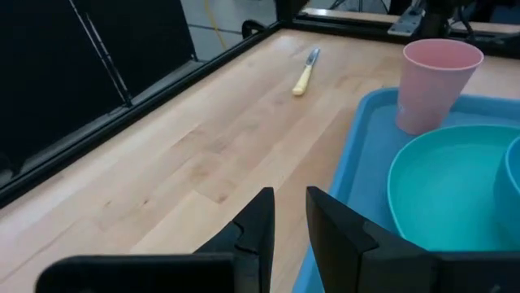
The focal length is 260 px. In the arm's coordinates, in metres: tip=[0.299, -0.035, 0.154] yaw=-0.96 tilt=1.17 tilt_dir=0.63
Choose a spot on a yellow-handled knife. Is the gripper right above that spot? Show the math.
Yellow-handled knife: at (298, 89)
Where the gripper would land: below the image
Error right in the image: about 0.045 m
Error up in the image: about 0.348 m
Image right, in the arm's axes = (cos(yaw), sin(yaw)) = (cos(-0.96), sin(-0.96)) = (0.574, -0.819)
Image up, in the arm's axes = (-sin(yaw), cos(yaw)) = (0.819, 0.574)
Move = error right * image right + error up * image up = 0.045 * (0.574, -0.819) + 0.348 * (0.819, 0.574) = (0.311, 0.163) m
New position = tip + move = (0.299, -0.035) + (0.311, 0.163) = (0.610, 0.128) m
Distance to move = sqrt(0.311^2 + 0.163^2) = 0.351 m
Lined up (within 0.02 m)? 0.351 >= 0.02, so no
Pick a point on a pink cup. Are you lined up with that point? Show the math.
Pink cup: at (443, 61)
Where the gripper would land: below the image
Error right in the image: about 0.214 m
Error up in the image: about 0.250 m
Image right, in the arm's axes = (cos(yaw), sin(yaw)) = (cos(-0.96), sin(-0.96)) = (0.574, -0.819)
Image up, in the arm's axes = (-sin(yaw), cos(yaw)) = (0.819, 0.574)
Move = error right * image right + error up * image up = 0.214 * (0.574, -0.819) + 0.250 * (0.819, 0.574) = (0.328, -0.032) m
New position = tip + move = (0.299, -0.035) + (0.328, -0.032) = (0.627, -0.067) m
Distance to move = sqrt(0.328^2 + (-0.032)^2) = 0.330 m
Lined up (within 0.02 m)? 0.330 >= 0.02, so no
